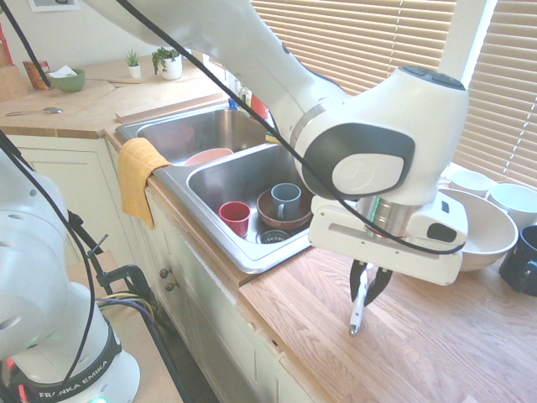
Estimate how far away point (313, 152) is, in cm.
30.5
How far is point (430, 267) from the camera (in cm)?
41.7
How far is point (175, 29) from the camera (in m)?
0.238
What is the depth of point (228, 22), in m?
0.296
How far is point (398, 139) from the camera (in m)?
0.303
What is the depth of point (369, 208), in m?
0.387
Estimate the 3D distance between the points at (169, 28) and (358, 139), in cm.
17.5
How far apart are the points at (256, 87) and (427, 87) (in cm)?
17.6
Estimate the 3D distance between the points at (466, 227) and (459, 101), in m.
0.149
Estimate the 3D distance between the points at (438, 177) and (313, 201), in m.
0.160
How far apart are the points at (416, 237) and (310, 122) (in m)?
0.186
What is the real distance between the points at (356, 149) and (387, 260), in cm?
20.7
